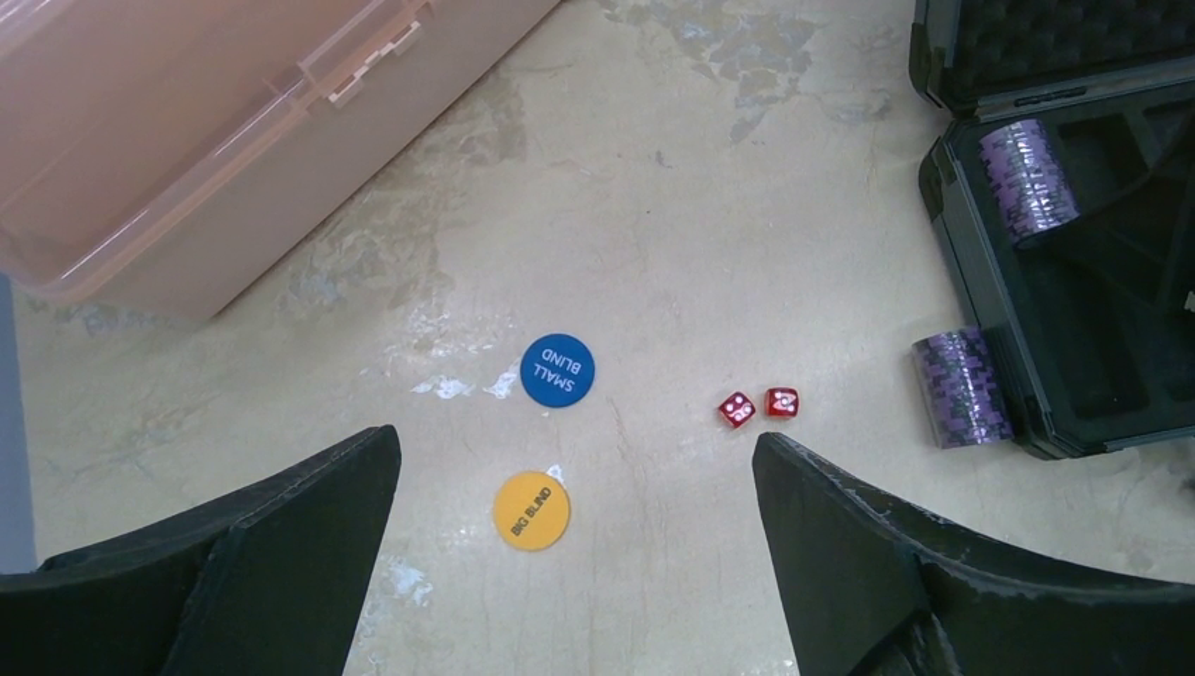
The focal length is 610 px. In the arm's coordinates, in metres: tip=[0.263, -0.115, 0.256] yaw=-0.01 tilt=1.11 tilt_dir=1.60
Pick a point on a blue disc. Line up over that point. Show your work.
Blue disc: pixel (558, 359)
Where the gripper would land: (618, 481)
Error right in the image: about -0.039 m
Error up in the image: about 0.078 m
Image right, in the arm's axes = (cos(yaw), sin(yaw)) = (cos(-0.01), sin(-0.01)) = (1.000, -0.010)
Image up, in the arm's axes = (-sin(yaw), cos(yaw)) = (0.010, 1.000)
Move = error right * image right + error up * image up = -0.039 * (1.000, -0.010) + 0.078 * (0.010, 1.000) = (-0.038, 0.078) m
Goal = tip + move = (0.263, -0.115) + (-0.038, 0.078) = (0.225, -0.037) m
Distance to move = sqrt((-0.038)^2 + 0.078^2) = 0.087 m
Lined up to begin with (within 0.02 m)? 0.087 >= 0.02, so no
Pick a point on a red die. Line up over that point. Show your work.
Red die: pixel (736, 409)
Where the gripper would land: (618, 481)
Error right in the image: about 0.074 m
Error up in the image: about 0.043 m
Image right, in the arm's axes = (cos(yaw), sin(yaw)) = (cos(-0.01), sin(-0.01)) = (1.000, -0.010)
Image up, in the arm's axes = (-sin(yaw), cos(yaw)) = (0.010, 1.000)
Move = error right * image right + error up * image up = 0.074 * (1.000, -0.010) + 0.043 * (0.010, 1.000) = (0.074, 0.042) m
Goal = tip + move = (0.263, -0.115) + (0.074, 0.042) = (0.337, -0.073) m
Distance to move = sqrt(0.074^2 + 0.042^2) = 0.085 m
Lined up to begin with (within 0.02 m)? 0.085 >= 0.02, so no
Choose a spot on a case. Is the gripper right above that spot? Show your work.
Case: pixel (1060, 76)
Where the gripper would land: (618, 481)
Error right in the image: about 0.279 m
Error up in the image: about 0.243 m
Image right, in the arm's axes = (cos(yaw), sin(yaw)) = (cos(-0.01), sin(-0.01)) = (1.000, -0.010)
Image up, in the arm's axes = (-sin(yaw), cos(yaw)) = (0.010, 1.000)
Move = error right * image right + error up * image up = 0.279 * (1.000, -0.010) + 0.243 * (0.010, 1.000) = (0.281, 0.240) m
Goal = tip + move = (0.263, -0.115) + (0.281, 0.240) = (0.544, 0.125) m
Distance to move = sqrt(0.281^2 + 0.240^2) = 0.370 m
Lined up (within 0.02 m)? 0.370 >= 0.02, so no
